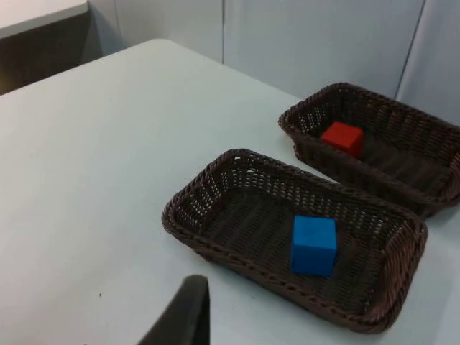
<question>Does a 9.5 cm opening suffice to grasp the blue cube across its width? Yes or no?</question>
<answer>yes</answer>
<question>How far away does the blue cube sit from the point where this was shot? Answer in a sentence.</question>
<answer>It's roughly 50.8 cm from the lens.</answer>
